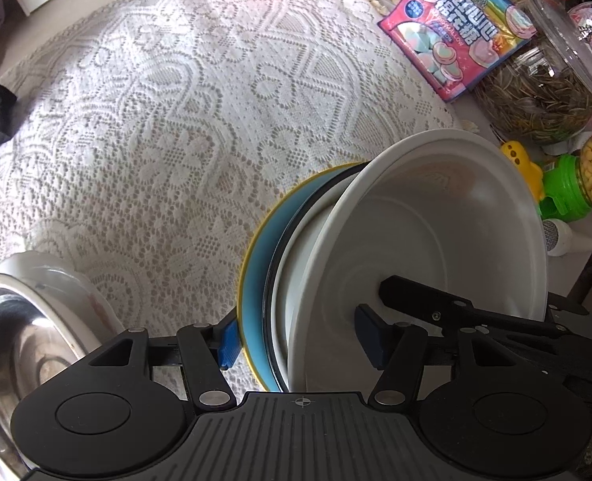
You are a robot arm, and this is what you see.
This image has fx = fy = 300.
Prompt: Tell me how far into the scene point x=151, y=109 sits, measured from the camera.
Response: 21.3 centimetres

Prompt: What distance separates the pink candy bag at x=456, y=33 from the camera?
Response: 20.4 centimetres

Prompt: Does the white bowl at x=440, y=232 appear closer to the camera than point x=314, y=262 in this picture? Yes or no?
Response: no

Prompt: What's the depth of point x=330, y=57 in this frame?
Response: 24.3 centimetres

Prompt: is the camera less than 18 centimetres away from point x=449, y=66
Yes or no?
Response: no

